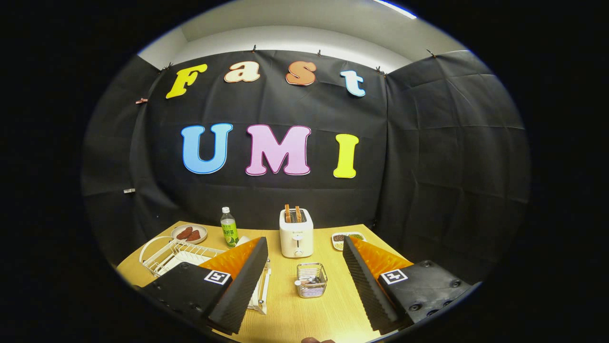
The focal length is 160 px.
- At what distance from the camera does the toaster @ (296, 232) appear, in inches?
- About 19.4 in.
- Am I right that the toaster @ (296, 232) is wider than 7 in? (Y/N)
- N.
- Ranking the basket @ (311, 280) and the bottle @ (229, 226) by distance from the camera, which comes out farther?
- The bottle.
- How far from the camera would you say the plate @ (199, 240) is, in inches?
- About 19.6 in.
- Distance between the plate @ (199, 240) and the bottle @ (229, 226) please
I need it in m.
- About 0.200 m.
